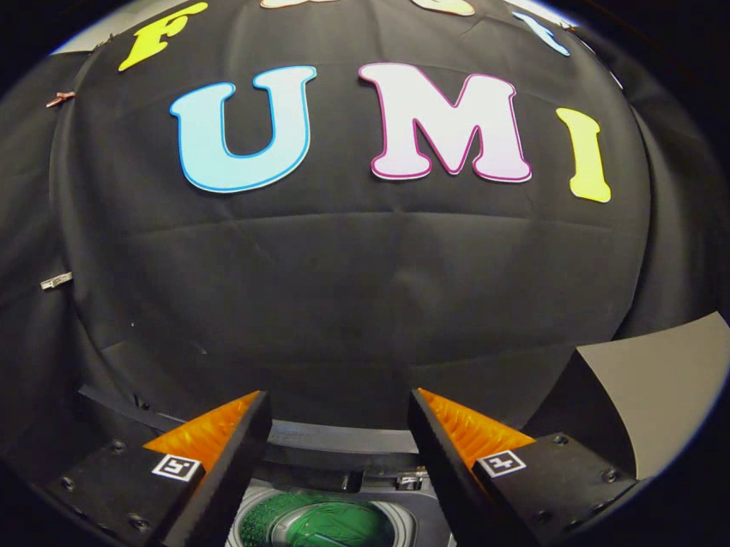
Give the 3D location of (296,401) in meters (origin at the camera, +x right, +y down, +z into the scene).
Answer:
(-0.173, 0.380, 0.640)

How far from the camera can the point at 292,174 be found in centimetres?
47.9

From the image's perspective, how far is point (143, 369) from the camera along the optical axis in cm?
60.0

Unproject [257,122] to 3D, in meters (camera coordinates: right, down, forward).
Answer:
(-0.196, -0.339, 0.437)

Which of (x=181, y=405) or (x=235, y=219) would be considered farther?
(x=181, y=405)

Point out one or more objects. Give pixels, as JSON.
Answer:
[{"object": "washing machine", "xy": [420, 531]}, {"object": "grey panel", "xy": [651, 382]}]

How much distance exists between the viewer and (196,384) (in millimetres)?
621

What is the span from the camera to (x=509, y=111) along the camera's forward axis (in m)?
0.45

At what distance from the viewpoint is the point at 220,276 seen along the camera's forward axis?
0.53 metres

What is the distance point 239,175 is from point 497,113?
1.809ft

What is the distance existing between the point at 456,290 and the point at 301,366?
1.313 feet

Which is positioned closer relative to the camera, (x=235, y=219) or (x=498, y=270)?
(x=235, y=219)

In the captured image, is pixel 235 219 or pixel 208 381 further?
pixel 208 381

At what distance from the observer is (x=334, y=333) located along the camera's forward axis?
1.918 feet

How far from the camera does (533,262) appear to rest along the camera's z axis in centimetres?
56.8

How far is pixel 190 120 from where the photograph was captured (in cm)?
41.5

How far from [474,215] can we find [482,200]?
42 mm

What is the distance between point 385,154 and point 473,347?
0.52 m
